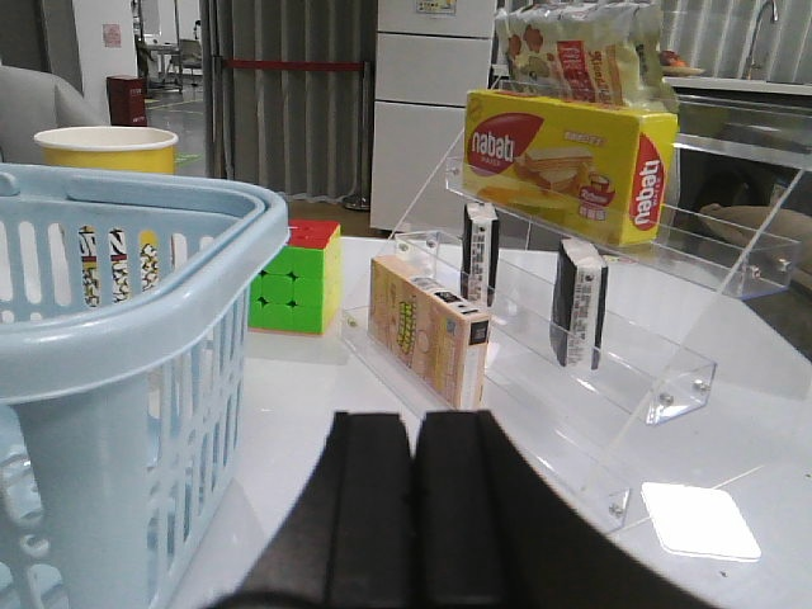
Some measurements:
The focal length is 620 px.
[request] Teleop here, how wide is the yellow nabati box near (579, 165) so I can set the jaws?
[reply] 90mm.
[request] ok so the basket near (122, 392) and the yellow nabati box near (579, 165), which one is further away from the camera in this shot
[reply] The yellow nabati box.
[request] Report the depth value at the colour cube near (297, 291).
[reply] 593mm.
